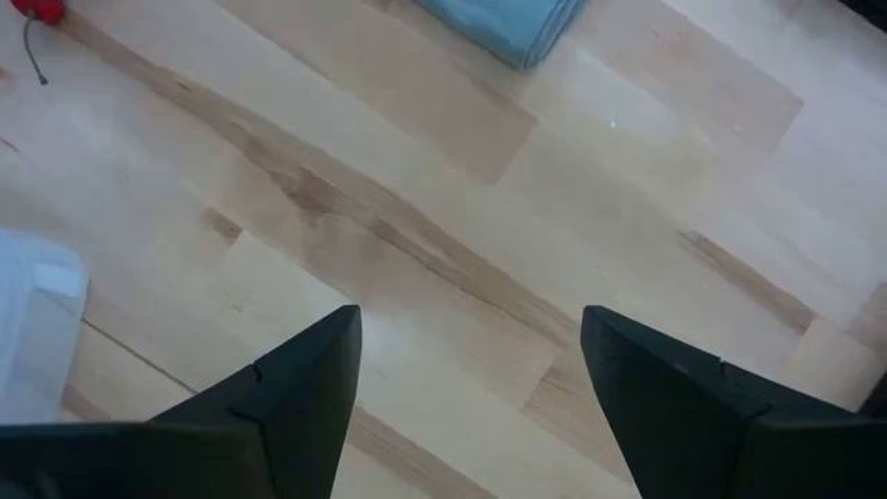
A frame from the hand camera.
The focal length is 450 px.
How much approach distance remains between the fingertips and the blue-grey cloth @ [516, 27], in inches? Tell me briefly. Looks like 5.6 inches.
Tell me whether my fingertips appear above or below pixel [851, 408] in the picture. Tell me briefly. The fingertips appear above pixel [851, 408] in the picture.
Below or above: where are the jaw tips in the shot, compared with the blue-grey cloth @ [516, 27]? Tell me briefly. In the shot, the jaw tips are below the blue-grey cloth @ [516, 27].
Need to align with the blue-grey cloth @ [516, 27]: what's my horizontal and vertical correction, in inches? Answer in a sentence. That's 1.0 inches right and 3.1 inches up.
